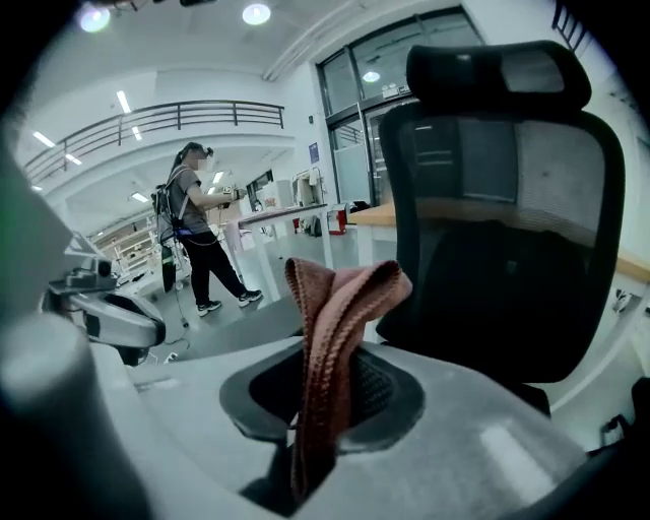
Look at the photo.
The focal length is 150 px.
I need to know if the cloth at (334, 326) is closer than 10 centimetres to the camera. yes
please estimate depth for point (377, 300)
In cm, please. 8.5 centimetres
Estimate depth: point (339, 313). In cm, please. 8.1 centimetres
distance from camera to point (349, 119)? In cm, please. 248.3 centimetres
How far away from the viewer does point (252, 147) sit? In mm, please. 2867 millimetres
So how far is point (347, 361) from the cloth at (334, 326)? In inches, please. 1.0 inches
